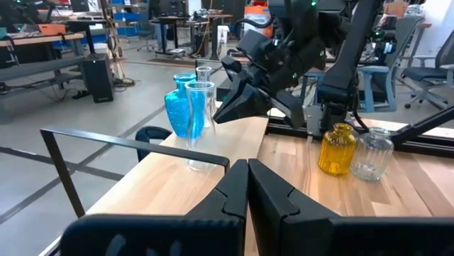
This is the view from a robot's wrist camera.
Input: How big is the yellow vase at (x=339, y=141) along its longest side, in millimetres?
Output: 102 millimetres
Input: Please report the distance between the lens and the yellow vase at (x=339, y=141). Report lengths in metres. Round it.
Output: 0.44 metres
